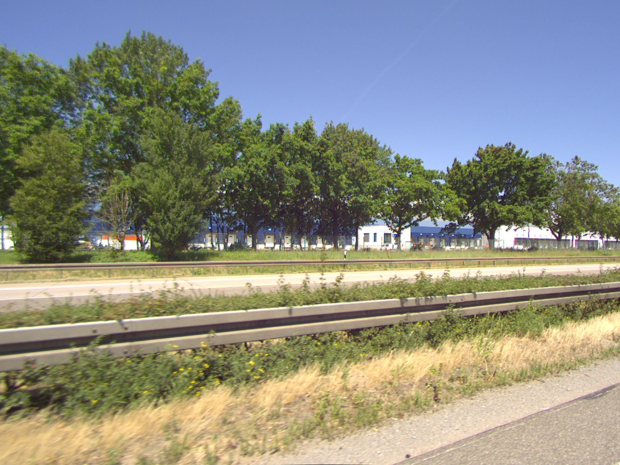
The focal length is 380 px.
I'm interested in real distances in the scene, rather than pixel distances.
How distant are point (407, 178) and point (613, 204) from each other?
4040cm

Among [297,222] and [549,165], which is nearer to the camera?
[297,222]

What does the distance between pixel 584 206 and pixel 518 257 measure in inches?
1606

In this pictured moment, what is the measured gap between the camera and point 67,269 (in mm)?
9526

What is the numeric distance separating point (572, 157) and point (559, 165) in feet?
18.4

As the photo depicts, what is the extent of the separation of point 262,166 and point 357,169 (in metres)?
10.3

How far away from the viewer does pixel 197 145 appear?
25.2m

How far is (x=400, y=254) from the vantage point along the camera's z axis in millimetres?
33678

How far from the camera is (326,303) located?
13.4 feet

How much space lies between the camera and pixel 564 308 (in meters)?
6.15

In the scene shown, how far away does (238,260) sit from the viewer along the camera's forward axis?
73.6ft

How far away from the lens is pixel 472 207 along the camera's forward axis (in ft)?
182

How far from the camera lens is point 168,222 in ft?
77.6

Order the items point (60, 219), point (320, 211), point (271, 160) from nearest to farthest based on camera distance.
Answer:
point (60, 219), point (271, 160), point (320, 211)

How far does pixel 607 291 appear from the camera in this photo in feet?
23.1

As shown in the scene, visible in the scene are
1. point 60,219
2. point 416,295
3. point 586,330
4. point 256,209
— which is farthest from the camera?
point 256,209

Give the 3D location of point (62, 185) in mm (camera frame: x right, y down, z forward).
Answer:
(-13764, -2532, 22051)

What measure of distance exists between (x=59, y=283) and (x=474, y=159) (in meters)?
58.9

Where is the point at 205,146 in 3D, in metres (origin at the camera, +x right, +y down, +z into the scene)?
(-6.72, -5.33, 25.12)

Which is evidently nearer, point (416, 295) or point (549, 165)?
point (416, 295)

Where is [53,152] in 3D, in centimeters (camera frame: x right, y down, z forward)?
(-1429, -427, 2209)

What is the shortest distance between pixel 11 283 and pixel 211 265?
1559 cm

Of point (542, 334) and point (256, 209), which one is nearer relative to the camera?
point (542, 334)
